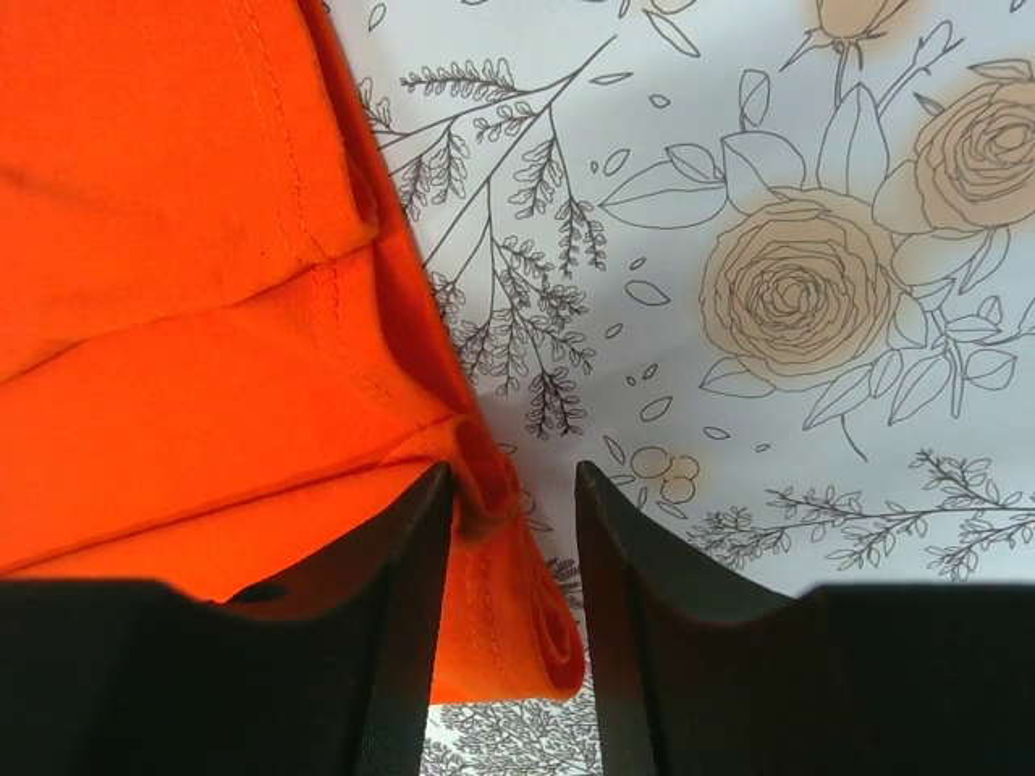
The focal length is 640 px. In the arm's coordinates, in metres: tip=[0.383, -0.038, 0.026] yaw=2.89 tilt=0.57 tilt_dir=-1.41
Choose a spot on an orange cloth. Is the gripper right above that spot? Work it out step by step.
Orange cloth: pixel (232, 375)
Where the gripper would land: (526, 451)
Gap right in the picture ≈ -0.082 m
Gap up in the picture ≈ 0.015 m
Picture right, in the arm's axes = (cos(yaw), sin(yaw)) = (cos(2.89), sin(2.89)) = (-0.969, 0.249)
Picture up, in the arm's axes = (-sin(yaw), cos(yaw)) = (-0.249, -0.969)
Move = gap right · picture right + gap up · picture up = -0.082 · (-0.969, 0.249) + 0.015 · (-0.249, -0.969) = (0.076, -0.035) m
New position = tip + move = (0.383, -0.038) + (0.076, -0.035) = (0.459, -0.073) m
Length of the move = √(0.076² + (-0.035)²) = 0.084 m
Lined up (within 0.02 m)? 0.084 ≥ 0.02, so no
